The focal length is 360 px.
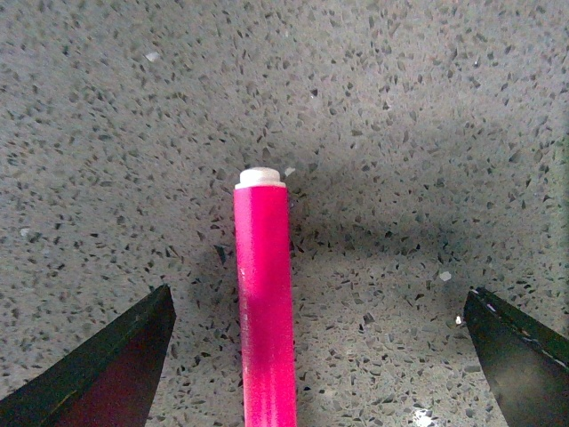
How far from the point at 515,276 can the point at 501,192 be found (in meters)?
0.03

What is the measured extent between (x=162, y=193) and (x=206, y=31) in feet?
0.17

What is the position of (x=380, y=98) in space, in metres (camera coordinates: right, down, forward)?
(0.029, -0.037, 0.108)

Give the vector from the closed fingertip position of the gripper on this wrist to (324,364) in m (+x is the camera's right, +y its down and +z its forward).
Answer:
(0.004, 0.022, 0.006)

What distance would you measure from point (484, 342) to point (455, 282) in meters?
0.02

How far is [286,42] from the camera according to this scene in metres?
0.11

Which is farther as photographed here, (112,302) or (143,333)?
(112,302)

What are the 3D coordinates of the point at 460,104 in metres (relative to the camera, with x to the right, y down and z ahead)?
(0.054, -0.035, 0.108)

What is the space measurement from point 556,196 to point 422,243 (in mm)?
44

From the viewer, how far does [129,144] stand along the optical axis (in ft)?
0.35

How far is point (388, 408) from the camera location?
0.11m

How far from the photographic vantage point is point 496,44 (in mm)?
109

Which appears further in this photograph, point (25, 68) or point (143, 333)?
point (25, 68)

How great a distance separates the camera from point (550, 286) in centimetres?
10.7

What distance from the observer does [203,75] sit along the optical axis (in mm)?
108

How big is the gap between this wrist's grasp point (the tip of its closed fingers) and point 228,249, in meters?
0.03

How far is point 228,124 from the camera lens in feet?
0.35

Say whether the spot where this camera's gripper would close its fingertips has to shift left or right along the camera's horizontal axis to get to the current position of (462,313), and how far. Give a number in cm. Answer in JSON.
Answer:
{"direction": "right", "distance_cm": 4.6}

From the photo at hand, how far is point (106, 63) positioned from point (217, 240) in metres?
0.07

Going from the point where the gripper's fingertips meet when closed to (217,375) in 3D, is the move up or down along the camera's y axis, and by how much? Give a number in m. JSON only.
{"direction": "down", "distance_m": 0.025}

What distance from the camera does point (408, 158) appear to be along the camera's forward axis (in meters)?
0.11

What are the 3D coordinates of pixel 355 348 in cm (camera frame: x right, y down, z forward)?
(2.1, 3.9, 10.7)

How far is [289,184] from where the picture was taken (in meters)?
0.11

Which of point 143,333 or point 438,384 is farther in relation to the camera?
point 438,384
